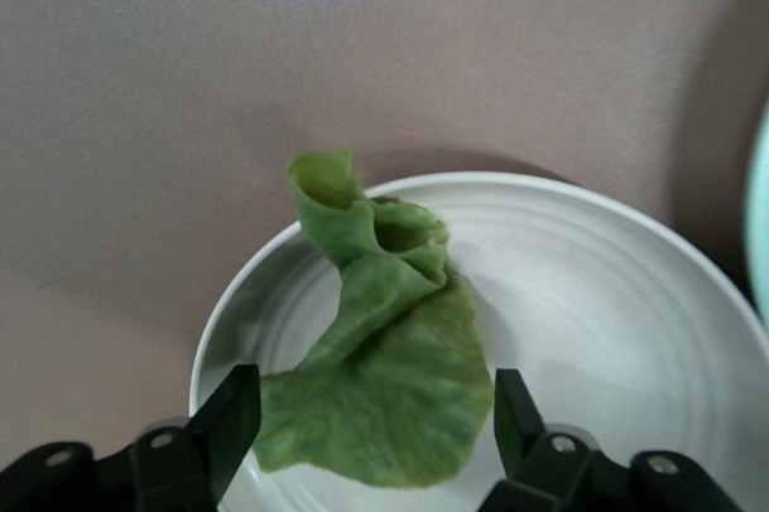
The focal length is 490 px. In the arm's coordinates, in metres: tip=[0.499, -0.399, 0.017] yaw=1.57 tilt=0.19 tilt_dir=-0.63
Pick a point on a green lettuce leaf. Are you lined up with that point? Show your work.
Green lettuce leaf: pixel (380, 349)
Where the gripper would land: (380, 388)
Offset right in the picture ≈ 0.002 m
Offset up in the picture ≈ 0.017 m
Picture right, in the arm's axes = (cos(yaw), sin(yaw)) = (cos(1.57), sin(1.57)) = (0.001, 1.000)
Picture up, in the arm's axes = (-sin(yaw), cos(yaw)) = (-1.000, 0.001)
Move = offset right × picture right + offset up × picture up = 0.002 × (0.001, 1.000) + 0.017 × (-1.000, 0.001) = (-0.017, 0.002) m
Goal = tip + move = (0.499, -0.399) + (-0.017, 0.002) = (0.482, -0.397) m
Length of the move = √((-0.017)² + 0.002²) = 0.017 m
Lined up (within 0.02 m)? 0.017 < 0.02, so yes
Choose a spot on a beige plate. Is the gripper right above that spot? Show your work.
Beige plate: pixel (606, 310)
Where the gripper would land: (380, 388)
Offset right in the picture ≈ 0.076 m
Offset up in the picture ≈ 0.030 m
Picture right, in the arm's axes = (cos(yaw), sin(yaw)) = (cos(1.57), sin(1.57)) = (0.001, 1.000)
Picture up, in the arm's axes = (-sin(yaw), cos(yaw)) = (-1.000, 0.001)
Move = offset right × picture right + offset up × picture up = 0.076 × (0.001, 1.000) + 0.030 × (-1.000, 0.001) = (-0.030, 0.076) m
Goal = tip + move = (0.499, -0.399) + (-0.030, 0.076) = (0.469, -0.323) m
Length of the move = √((-0.030)² + 0.076²) = 0.082 m
Lined up (within 0.02 m)? 0.082 ≥ 0.02, so no
